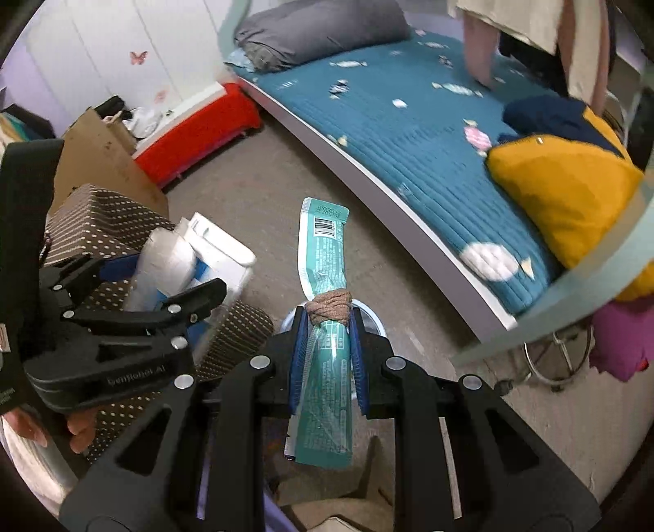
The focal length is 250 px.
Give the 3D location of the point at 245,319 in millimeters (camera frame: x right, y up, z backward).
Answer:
(-148, -119, -420)

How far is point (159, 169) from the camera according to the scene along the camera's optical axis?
1212mm

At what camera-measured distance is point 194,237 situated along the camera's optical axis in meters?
0.159

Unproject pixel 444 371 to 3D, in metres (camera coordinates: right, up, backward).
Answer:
(0.350, -0.362, -0.650)

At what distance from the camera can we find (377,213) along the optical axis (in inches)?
24.30

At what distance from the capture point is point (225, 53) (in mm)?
1160

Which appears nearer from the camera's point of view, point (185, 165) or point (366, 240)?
point (366, 240)

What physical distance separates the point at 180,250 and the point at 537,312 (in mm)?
392

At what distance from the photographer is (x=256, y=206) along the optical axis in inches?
44.03

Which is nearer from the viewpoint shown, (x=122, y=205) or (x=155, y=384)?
(x=155, y=384)

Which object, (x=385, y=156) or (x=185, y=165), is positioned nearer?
(x=385, y=156)

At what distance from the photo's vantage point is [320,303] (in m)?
0.118

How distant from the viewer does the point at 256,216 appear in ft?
3.571

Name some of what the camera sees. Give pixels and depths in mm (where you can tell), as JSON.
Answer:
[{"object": "round bin", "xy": [367, 314]}, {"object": "long teal wrapper", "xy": [325, 324], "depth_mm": 113}, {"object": "grey-brown floor", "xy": [253, 197], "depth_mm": 1153}]

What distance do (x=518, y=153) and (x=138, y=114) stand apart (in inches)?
68.98

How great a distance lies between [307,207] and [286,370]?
0.351ft

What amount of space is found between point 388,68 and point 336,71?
0.212 metres

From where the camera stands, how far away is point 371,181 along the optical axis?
54.2cm
